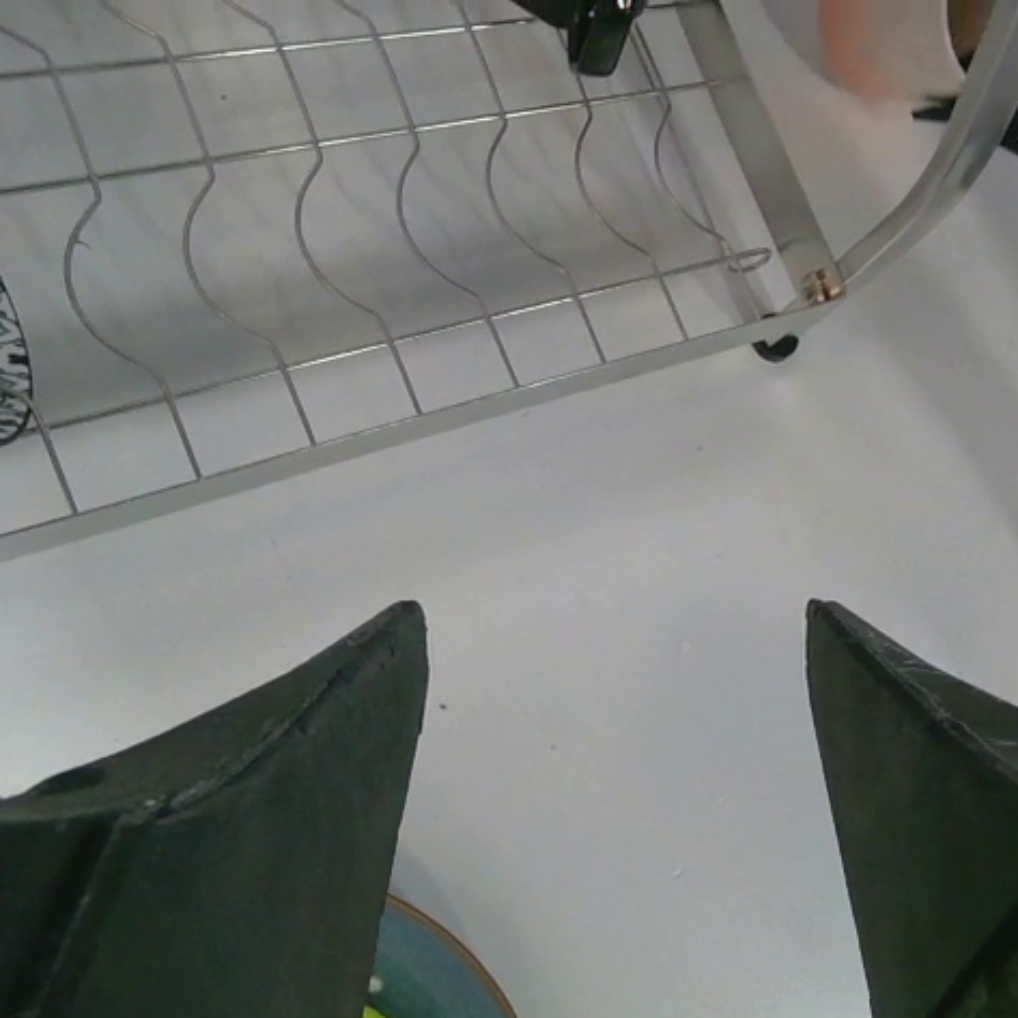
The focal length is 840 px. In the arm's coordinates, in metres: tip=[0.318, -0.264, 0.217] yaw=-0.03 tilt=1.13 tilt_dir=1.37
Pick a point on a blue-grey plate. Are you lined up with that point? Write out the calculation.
Blue-grey plate: pixel (435, 988)
Where the gripper would land if lowered straight down: (456, 674)
Error right in the picture ~ -0.007 m
Error up in the picture ~ -0.110 m
Picture right, in the arm's axes = (cos(yaw), sin(yaw)) = (cos(-0.03), sin(-0.03)) = (1.000, -0.030)
Picture up, in the arm's axes = (-sin(yaw), cos(yaw)) = (0.030, 1.000)
Move = error right * picture right + error up * picture up = -0.007 * (1.000, -0.030) + (-0.110) * (0.030, 1.000) = (-0.010, -0.110) m
Target = tip + move = (0.318, -0.264) + (-0.010, -0.110) = (0.308, -0.374) m
Distance to move = sqrt((-0.010)**2 + (-0.110)**2) = 0.110 m
Lined up (within 0.02 m)? 0.110 >= 0.02, so no
